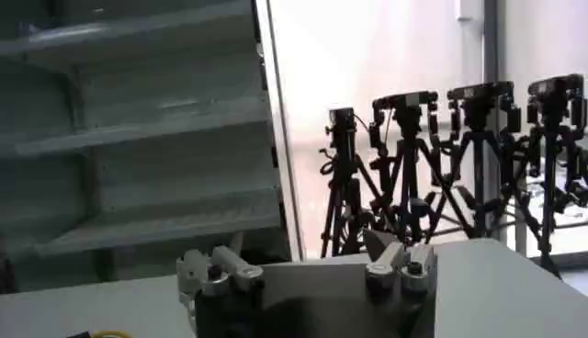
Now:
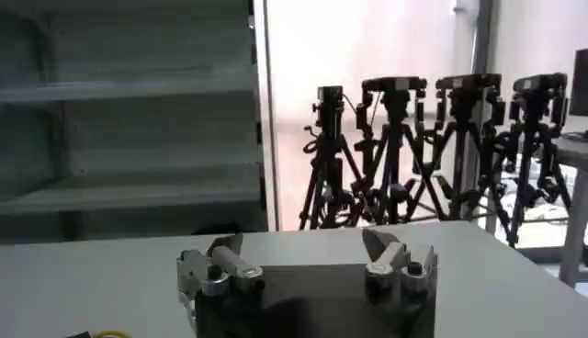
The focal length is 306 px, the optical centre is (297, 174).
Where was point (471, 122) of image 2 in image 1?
[487, 130]
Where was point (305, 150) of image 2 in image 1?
[322, 171]
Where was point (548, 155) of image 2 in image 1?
[572, 159]
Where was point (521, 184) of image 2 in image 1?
[548, 188]
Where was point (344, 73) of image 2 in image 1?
[355, 93]
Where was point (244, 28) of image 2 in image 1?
[253, 59]
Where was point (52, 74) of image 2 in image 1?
[81, 121]
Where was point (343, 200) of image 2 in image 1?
[363, 219]
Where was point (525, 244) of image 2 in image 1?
[560, 251]
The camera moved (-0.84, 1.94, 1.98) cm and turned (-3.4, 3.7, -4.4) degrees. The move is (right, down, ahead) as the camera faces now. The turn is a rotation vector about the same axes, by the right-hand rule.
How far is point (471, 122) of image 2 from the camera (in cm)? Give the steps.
Match in image 1: (487, 130)
Lens distortion: small
With the camera's turn undone = (487, 130) rotated by (3.4, -3.7, 4.4) degrees = (466, 127)
Shift in x = 466 - 471 = -5 px, too small to triangulate
Depth by eye: about 117.3 cm
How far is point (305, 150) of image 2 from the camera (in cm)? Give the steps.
Match in image 1: (322, 171)
Lens distortion: small
With the camera's turn undone = (322, 171) rotated by (3.4, -3.7, 4.4) degrees = (303, 154)
Shift in y = 154 - 150 = 4 px, too small to triangulate
Depth by eye: about 132.4 cm
